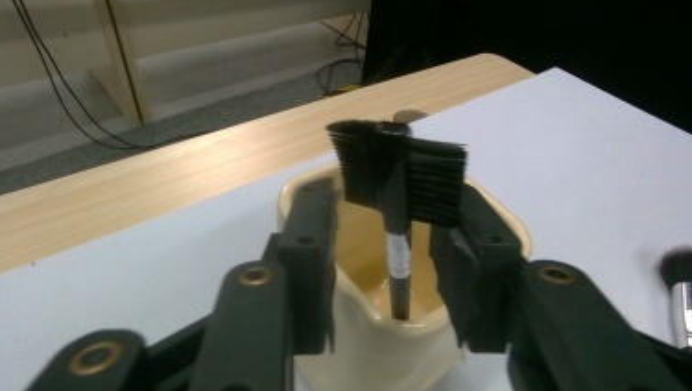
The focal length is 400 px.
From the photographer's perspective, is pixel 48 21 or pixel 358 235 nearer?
pixel 358 235

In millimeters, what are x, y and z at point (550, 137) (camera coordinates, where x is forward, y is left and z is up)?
(410, -211, 60)

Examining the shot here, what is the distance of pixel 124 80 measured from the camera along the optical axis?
124.7 centimetres

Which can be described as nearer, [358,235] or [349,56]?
[358,235]

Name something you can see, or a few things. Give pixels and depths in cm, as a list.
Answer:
- thin black fan brush (397,214): 9.2 cm

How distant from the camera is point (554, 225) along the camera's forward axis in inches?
12.50

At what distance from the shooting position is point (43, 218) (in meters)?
0.29

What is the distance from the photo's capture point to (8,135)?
1172 mm

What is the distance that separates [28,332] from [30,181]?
1.23 meters

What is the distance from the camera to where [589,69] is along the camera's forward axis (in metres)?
0.97

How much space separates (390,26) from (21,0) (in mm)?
1011

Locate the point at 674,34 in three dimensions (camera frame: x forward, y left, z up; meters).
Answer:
(0.802, -0.669, 0.329)

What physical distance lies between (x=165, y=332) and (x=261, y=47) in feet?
5.21

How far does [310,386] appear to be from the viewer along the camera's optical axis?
8.19 inches

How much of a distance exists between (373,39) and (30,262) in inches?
49.60

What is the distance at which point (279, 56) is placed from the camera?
173.8 cm

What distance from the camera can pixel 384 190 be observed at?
0.09m

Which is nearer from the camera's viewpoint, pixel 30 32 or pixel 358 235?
pixel 358 235
